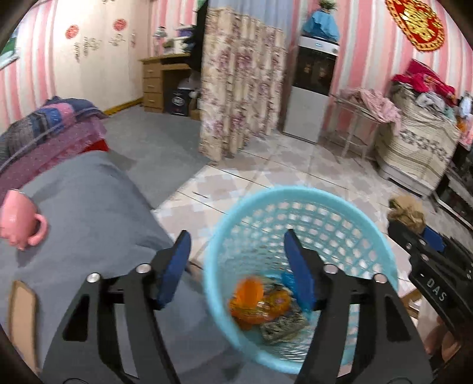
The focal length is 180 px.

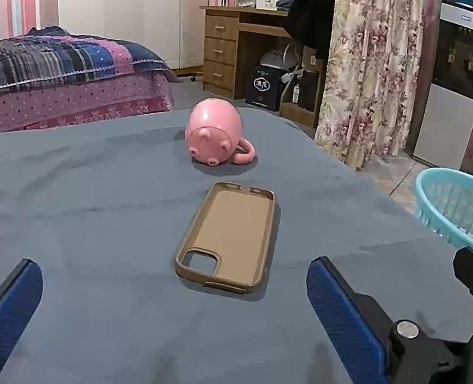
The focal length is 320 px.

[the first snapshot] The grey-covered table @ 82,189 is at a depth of 225 millimetres.
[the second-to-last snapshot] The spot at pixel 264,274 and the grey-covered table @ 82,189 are 390 millimetres apart.
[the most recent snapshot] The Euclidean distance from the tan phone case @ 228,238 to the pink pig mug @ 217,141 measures 151 millimetres.
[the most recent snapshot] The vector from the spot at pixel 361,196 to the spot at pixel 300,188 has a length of 88 millimetres.
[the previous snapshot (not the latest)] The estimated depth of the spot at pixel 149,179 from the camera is 1041 millimetres.
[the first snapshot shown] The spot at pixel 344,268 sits 259 millimetres from the camera.
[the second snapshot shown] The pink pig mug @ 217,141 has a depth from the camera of 413 millimetres.
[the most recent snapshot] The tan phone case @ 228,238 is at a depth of 311 millimetres.
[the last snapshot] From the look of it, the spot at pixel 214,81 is 2612 millimetres from the camera.
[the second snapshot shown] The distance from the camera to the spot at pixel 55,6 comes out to 2011 millimetres.
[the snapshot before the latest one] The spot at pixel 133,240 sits 182 millimetres from the camera.
